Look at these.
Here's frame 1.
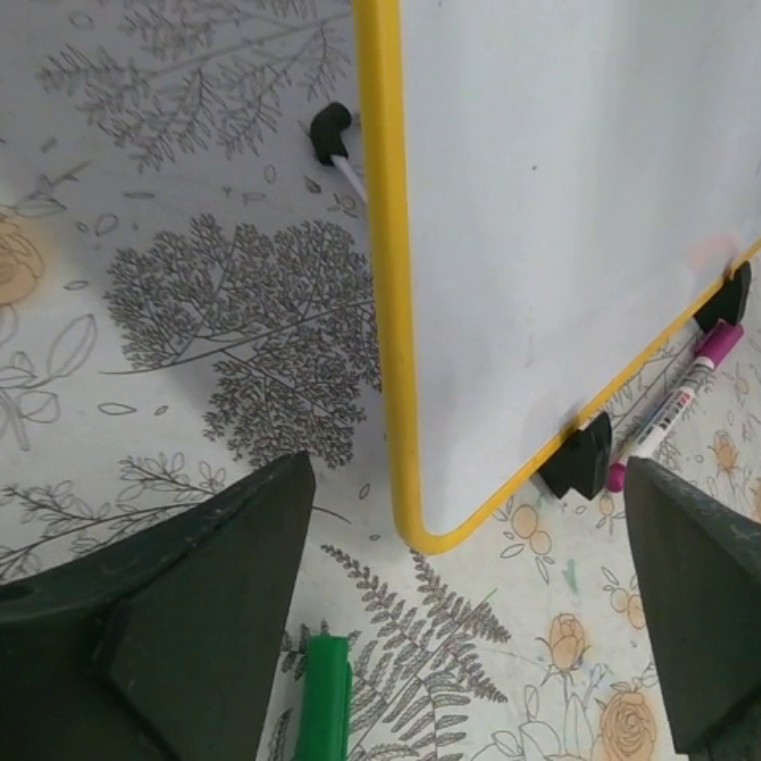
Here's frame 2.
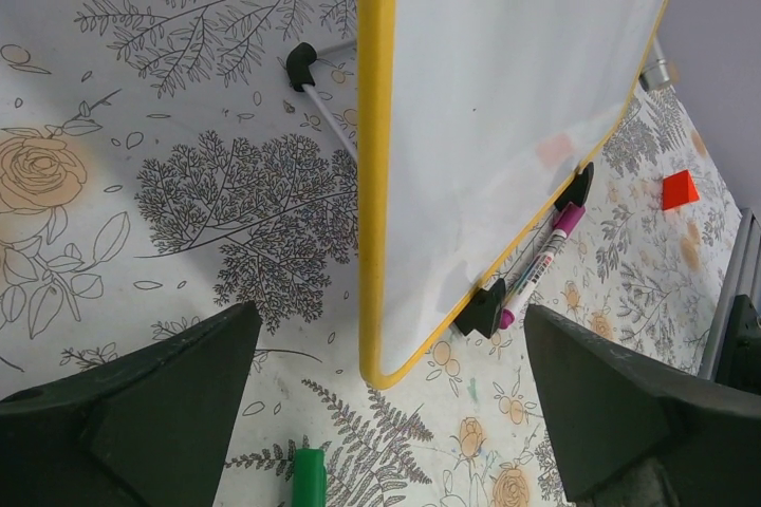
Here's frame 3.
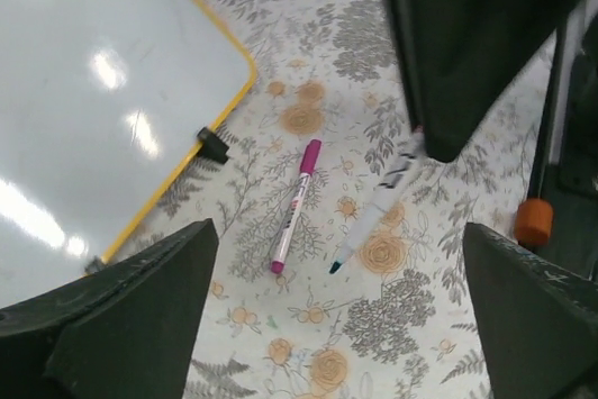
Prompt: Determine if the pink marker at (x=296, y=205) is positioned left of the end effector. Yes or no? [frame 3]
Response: Yes

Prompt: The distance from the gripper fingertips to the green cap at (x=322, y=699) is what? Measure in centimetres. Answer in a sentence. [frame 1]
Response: Measured at the fingertips, my distance to the green cap at (x=322, y=699) is 8.0 cm.

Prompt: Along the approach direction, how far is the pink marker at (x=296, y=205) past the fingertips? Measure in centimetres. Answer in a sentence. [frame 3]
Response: Along where the gripper points, the separation between its tips and the pink marker at (x=296, y=205) is 17.4 cm.

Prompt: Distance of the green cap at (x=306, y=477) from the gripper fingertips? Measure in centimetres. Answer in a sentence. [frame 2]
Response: The gap from the gripper tips to the green cap at (x=306, y=477) is around 7.1 cm.

